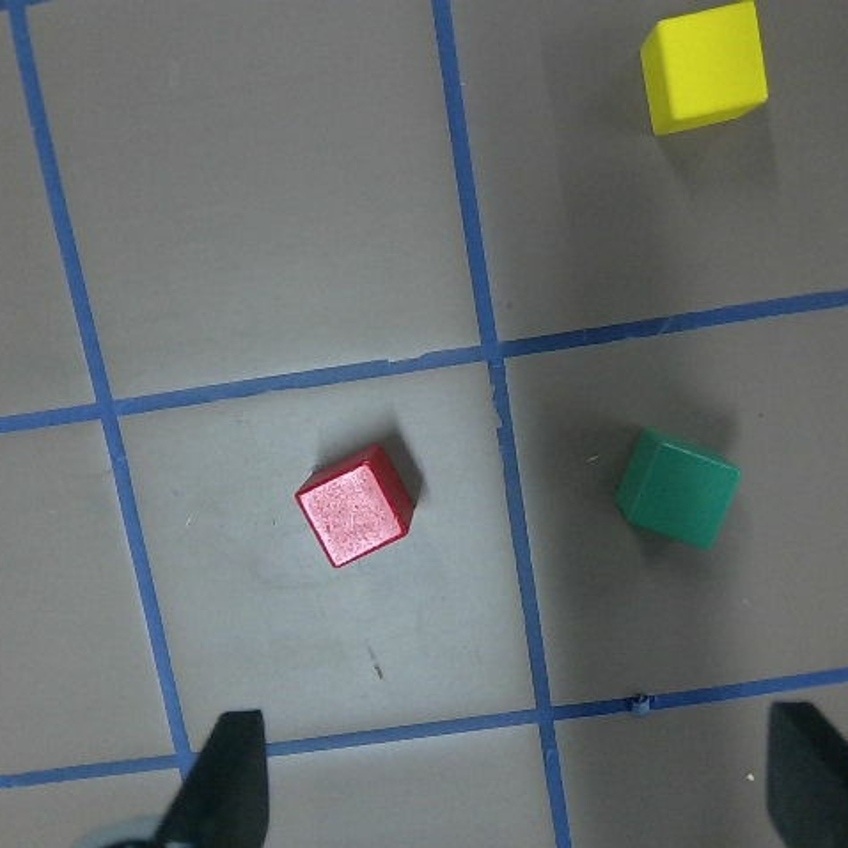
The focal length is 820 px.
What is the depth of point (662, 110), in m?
0.441
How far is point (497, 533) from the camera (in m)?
0.515
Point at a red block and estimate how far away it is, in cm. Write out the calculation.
Location: (357, 504)
Edge pixels: (312, 528), (401, 483)
Span in the image = √((401 - 312)² + (528 - 483)²) = 100 px
True span ≈ 5.9 cm
Depth = focal length × true span / span in the image = 820 × 5.9 / 100 = 48.4 cm
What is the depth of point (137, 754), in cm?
54.8
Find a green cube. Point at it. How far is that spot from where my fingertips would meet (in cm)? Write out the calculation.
Where the fingertips would meet: pixel (510, 723), depth ≈ 16.0 cm
Green cube: pixel (676, 488), depth ≈ 46.2 cm
Ahead = object depth - fingertip depth = 46.2 - 16.0 = 30.2 cm
Right of the fingertips ≈ 11.6 cm
Down from the fingertips ≈ -2.2 cm
Straight-line distance = √(ahead² + right² + down²) = √(30.2² + 11.6² + (-2.2)²) = 32.4 cm
